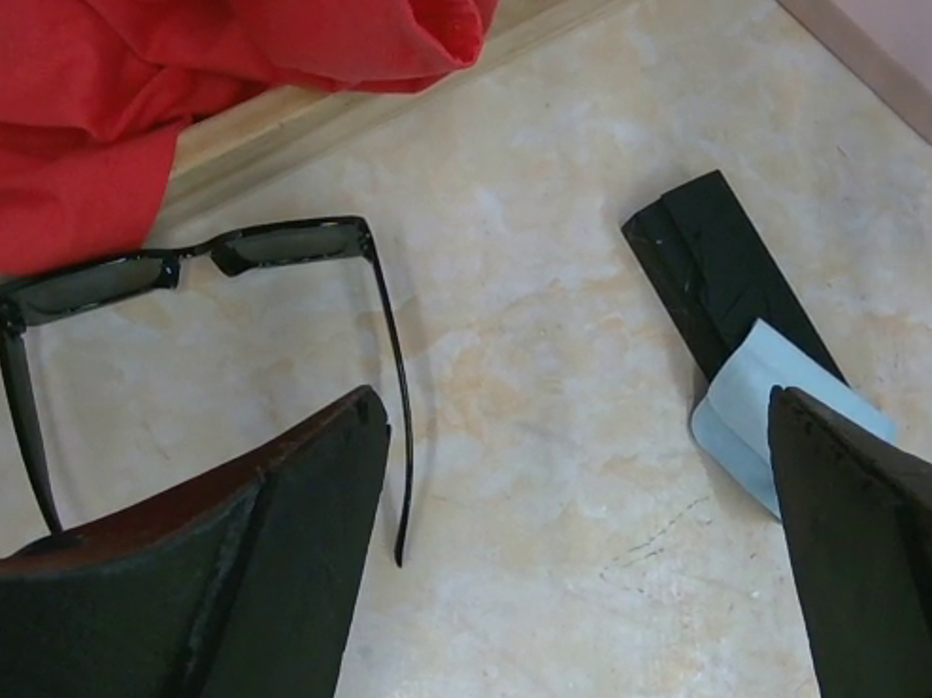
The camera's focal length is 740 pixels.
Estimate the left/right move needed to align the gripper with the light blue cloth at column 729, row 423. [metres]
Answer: right: 0.074 m
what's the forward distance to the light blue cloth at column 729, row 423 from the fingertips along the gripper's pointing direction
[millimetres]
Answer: 109 mm
